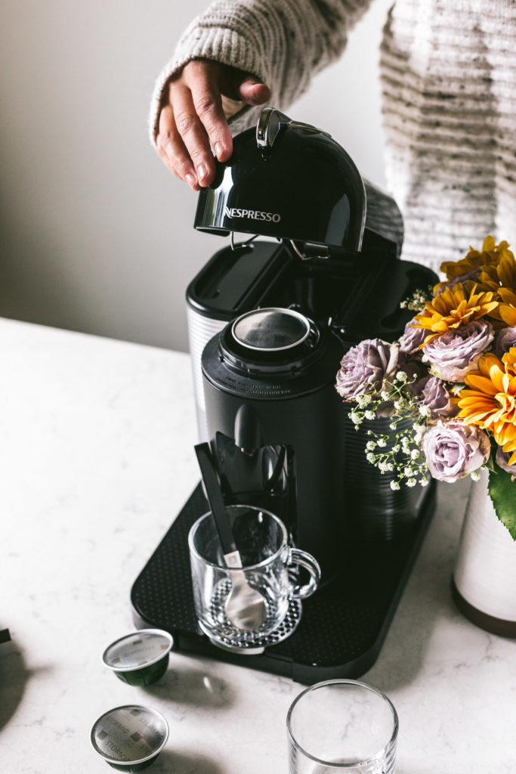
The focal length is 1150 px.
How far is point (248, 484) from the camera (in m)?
1.01
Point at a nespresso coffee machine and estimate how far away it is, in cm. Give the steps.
Pixel: (294, 394)
Edges: (286, 116), (301, 681)
Apparent size = sqrt((301 - 286)^2 + (681 - 116)^2) = 565 px
Actual size ≈ 48.2 cm
Depth = focal length * actual size / apparent size = 1150 * 48.2 / 565 = 98.1 cm
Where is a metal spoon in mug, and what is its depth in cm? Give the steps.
Pixel: (241, 592)
Edges: (199, 444), (251, 631)
Apparent size = sqrt((251 - 199)^2 + (631 - 444)^2) = 194 px
Actual size ≈ 16.4 cm
Depth = focal length * actual size / apparent size = 1150 * 16.4 / 194 = 97.2 cm
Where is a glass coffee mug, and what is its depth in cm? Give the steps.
Pixel: (254, 572)
Edges: (227, 645), (261, 509)
Apparent size = sqrt((261 - 227)^2 + (645 - 509)^2) = 140 px
Actual size ≈ 11.9 cm
Depth = focal length * actual size / apparent size = 1150 * 11.9 / 140 = 97.8 cm
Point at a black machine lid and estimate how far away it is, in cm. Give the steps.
Pixel: (296, 191)
Edges: (216, 169), (401, 221)
Apparent size = sqrt((401 - 216)^2 + (221 - 169)^2) = 192 px
Actual size ≈ 15.1 cm
Depth = focal length * actual size / apparent size = 1150 * 15.1 / 192 = 90.4 cm
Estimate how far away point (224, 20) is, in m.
1.11
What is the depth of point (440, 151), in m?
1.25
